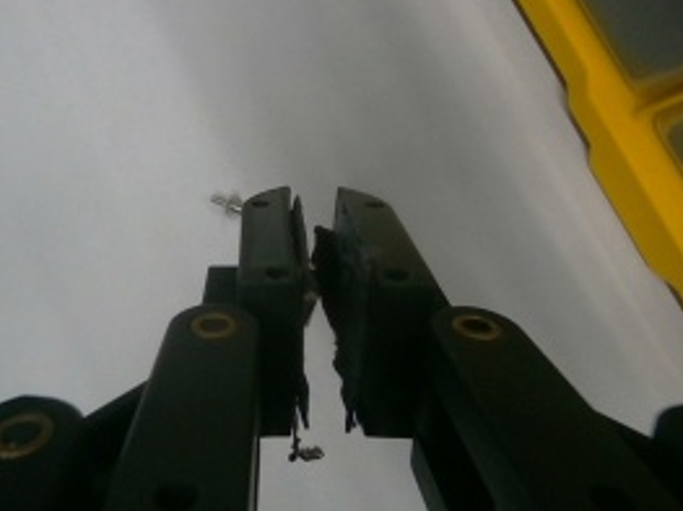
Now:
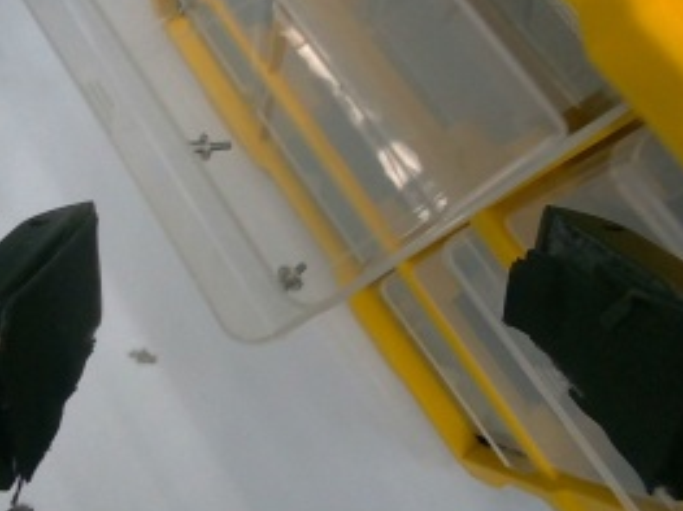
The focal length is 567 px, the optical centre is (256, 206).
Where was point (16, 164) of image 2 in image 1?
out of view
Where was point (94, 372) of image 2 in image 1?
[153, 224]
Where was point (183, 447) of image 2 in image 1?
hidden
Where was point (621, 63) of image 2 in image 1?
out of view
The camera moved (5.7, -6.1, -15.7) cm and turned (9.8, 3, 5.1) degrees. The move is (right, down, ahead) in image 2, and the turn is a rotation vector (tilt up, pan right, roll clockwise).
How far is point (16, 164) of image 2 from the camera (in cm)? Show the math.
Same point in image 1: out of view, so can't triangulate
Depth by eye: about 41.3 cm
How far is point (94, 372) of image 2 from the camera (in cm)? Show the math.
Same point in image 1: (153, 224)
Lens distortion: small
With the camera's turn undone = (153, 224) rotated by (-9.8, -3, -5.1) degrees = (126, 334)
Disparity in y = 334 - 372 = -38 px
Pixels from centre = 334 - 206 = 128 px
Depth = (focal length * move down - pixels from centre * move ahead) / disparity = (567 * (-6.1) - 128 * (-15.7)) / (-38) = (-3458.7 - (-2009.6)) / (-38) = -1449.1 / (-38) = 38.1 cm
